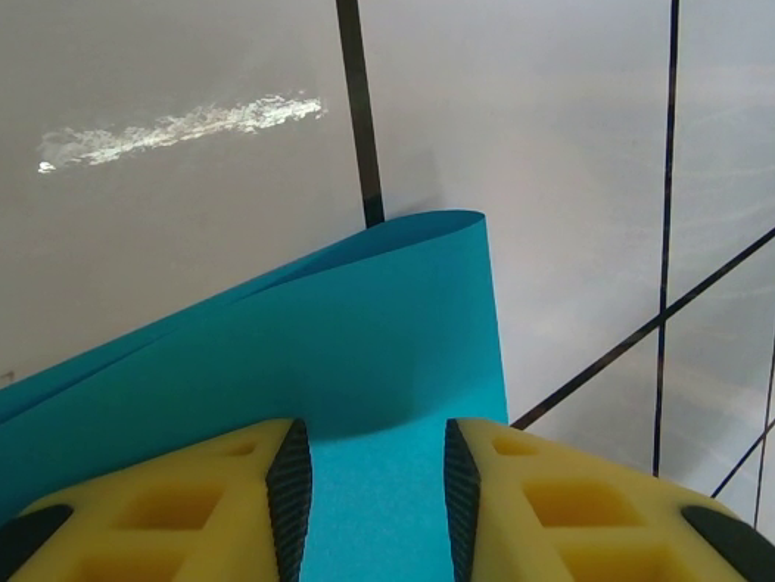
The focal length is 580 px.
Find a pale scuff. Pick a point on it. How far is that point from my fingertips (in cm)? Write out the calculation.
Where the fingertips would meet: pixel (374, 444), depth ≈ 9.4 cm
Pale scuff: pixel (179, 125), depth ≈ 7.3 cm
Ahead = object depth - fingertip depth = 7.3 - 9.4 = -2.1 cm
Right of the fingertips ≈ -2.5 cm
Down from the fingertips ≈ -4.8 cm
Straight-line distance = √(ahead² + right² + down²) = √((-2.1)² + (-2.5)² + (-4.8)²) = 5.8 cm
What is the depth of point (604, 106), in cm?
13.1
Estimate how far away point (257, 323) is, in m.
0.08
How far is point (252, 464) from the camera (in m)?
0.07
